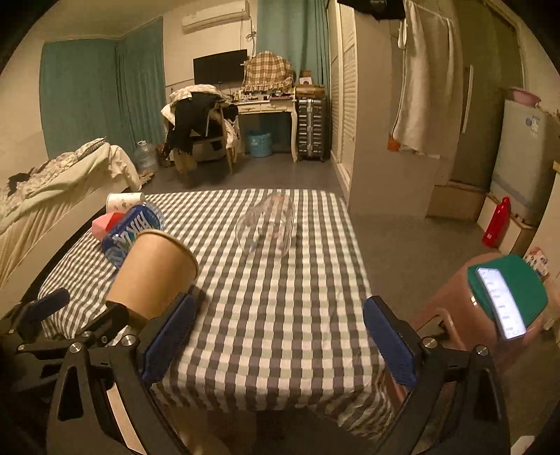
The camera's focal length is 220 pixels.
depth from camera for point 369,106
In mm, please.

About 960 mm

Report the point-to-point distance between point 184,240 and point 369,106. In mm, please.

About 1155 mm

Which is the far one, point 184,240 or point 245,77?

Point 245,77

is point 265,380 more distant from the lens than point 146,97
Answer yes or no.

No

